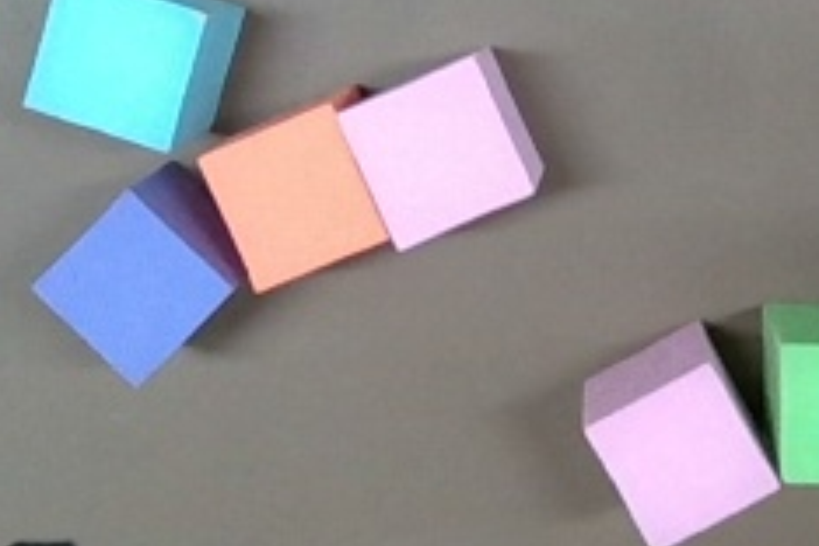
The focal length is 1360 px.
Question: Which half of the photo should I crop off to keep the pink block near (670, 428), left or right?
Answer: left

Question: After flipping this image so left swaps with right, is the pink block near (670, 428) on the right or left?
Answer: left

